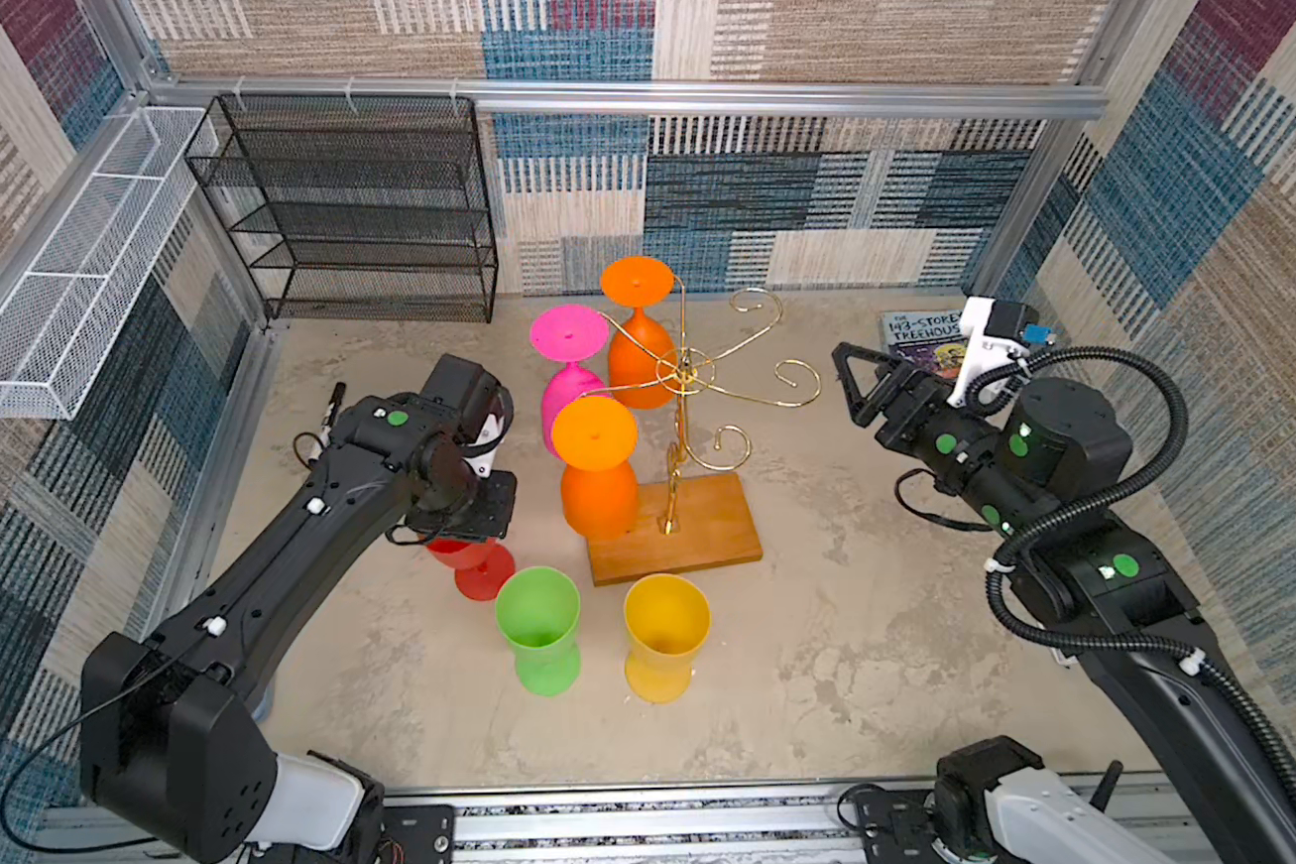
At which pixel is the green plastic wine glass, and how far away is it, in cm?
(538, 608), 79.3 cm
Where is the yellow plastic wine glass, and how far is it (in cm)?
(667, 616), 79.2 cm
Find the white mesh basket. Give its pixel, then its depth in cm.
(42, 347), 72.0 cm
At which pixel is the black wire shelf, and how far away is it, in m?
(342, 208), 1.125 m
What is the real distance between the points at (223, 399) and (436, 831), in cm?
72.0
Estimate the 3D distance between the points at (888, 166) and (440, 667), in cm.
91.3
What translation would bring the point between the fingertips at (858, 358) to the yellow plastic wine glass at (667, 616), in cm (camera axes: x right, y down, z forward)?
-16.3, 27.0, 10.5
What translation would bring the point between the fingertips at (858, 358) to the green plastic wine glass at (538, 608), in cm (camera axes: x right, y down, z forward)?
-29.9, 26.1, 10.6
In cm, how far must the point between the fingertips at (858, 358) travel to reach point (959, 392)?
11.1
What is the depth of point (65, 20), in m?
0.83
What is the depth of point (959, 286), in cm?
127.4
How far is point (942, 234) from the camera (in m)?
1.20
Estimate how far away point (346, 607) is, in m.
0.92
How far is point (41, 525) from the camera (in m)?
0.77
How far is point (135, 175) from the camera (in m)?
0.90
